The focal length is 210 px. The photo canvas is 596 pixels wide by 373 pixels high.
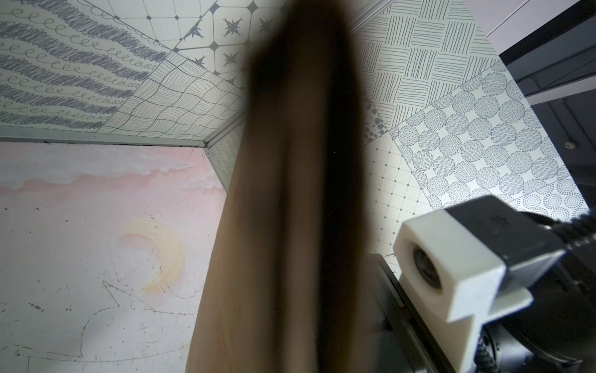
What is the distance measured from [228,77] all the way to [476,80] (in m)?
0.717

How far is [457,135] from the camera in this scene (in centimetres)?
63.8

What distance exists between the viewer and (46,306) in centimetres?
29.8

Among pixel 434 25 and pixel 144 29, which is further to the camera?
pixel 434 25

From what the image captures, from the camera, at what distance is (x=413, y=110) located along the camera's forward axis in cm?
66.5

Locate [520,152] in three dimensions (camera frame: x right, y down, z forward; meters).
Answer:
(0.651, -0.078, 0.599)

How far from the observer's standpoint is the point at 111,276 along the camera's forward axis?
37.6 cm

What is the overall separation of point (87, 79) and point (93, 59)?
0.045 meters

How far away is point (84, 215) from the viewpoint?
0.386m

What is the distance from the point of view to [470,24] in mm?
604

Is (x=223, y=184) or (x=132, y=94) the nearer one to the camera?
(x=132, y=94)

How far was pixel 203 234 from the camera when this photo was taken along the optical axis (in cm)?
60.2

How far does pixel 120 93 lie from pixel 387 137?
719 millimetres

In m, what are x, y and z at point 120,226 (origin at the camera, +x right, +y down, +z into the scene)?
(-0.355, 0.087, 0.428)

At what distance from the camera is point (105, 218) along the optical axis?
411 millimetres

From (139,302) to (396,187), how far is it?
73.2 cm

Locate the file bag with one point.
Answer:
[258, 274]

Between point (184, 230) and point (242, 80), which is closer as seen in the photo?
point (184, 230)
